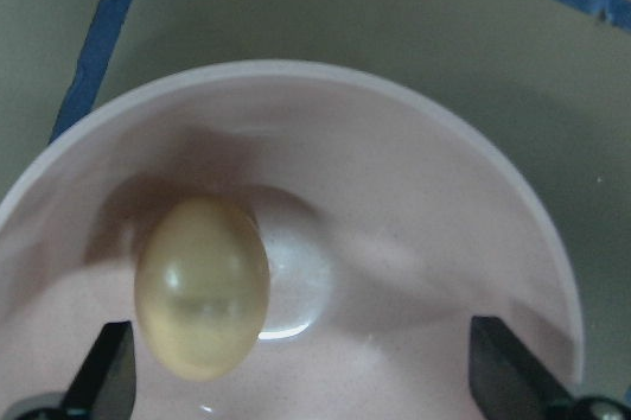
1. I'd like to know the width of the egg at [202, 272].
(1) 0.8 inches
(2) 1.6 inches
2
